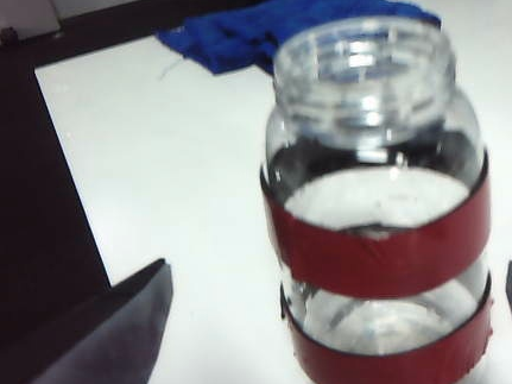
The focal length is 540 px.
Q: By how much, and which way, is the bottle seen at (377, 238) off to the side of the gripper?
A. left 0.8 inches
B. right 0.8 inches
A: B
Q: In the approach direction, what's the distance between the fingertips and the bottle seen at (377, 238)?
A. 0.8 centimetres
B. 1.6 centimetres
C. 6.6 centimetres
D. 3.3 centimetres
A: D
